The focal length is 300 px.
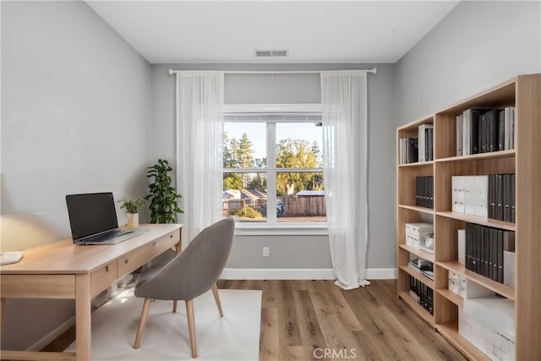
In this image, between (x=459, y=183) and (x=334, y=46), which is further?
(x=334, y=46)

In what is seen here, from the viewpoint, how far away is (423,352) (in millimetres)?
2020

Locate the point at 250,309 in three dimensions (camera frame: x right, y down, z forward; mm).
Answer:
(-177, 1148, 2660)

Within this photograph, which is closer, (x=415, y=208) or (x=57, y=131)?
(x=57, y=131)

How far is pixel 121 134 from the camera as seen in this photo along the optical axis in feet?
9.59

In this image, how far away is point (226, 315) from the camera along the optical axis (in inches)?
98.5

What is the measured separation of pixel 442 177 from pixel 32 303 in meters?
3.00

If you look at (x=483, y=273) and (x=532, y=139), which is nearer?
(x=532, y=139)

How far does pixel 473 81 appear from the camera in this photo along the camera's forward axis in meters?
2.24

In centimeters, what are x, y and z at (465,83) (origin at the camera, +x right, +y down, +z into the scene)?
(153, -76, 234)

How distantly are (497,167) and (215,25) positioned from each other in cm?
251

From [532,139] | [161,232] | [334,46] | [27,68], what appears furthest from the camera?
[334,46]

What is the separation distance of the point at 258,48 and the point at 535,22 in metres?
2.24

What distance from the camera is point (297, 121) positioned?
11.9ft

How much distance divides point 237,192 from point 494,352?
2748mm

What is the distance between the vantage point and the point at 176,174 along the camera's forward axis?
353cm

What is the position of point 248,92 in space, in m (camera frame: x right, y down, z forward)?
(-0.27, -1.04, 3.54)

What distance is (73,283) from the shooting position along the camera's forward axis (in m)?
1.43

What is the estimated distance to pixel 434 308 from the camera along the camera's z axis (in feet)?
7.63

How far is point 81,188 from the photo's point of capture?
2346mm

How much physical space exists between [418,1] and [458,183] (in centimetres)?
144

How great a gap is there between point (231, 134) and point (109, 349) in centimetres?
248

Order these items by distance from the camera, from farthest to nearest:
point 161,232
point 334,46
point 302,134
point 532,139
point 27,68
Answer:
point 302,134
point 334,46
point 161,232
point 27,68
point 532,139
